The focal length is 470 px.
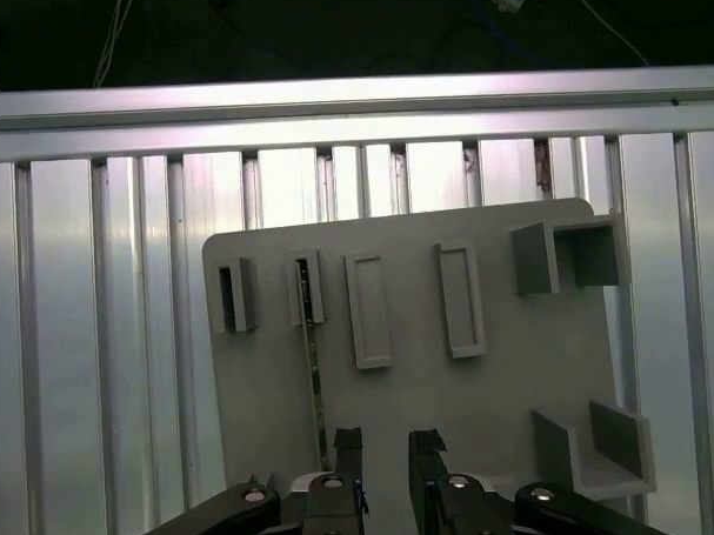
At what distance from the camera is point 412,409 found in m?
0.238

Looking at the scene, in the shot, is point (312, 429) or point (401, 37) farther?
point (401, 37)

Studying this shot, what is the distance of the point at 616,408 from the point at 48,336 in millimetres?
291

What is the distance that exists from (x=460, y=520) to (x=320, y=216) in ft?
0.589

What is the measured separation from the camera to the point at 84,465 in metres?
0.240

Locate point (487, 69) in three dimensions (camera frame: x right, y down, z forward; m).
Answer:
(0.311, -0.471, 1.104)

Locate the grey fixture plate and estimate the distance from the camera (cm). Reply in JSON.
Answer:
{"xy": [499, 382], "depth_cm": 24.0}

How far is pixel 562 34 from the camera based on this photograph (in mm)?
1118

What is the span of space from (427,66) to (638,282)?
0.971 meters

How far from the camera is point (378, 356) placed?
229mm

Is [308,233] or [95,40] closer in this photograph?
[308,233]

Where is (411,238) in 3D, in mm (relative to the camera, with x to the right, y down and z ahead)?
(28, -15, 241)

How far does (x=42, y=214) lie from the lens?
0.244 metres

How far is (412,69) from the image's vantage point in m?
1.094

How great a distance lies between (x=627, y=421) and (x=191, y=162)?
0.827 ft

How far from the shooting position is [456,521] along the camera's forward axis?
95mm

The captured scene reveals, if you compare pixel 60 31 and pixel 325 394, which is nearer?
pixel 325 394

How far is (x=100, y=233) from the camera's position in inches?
9.76
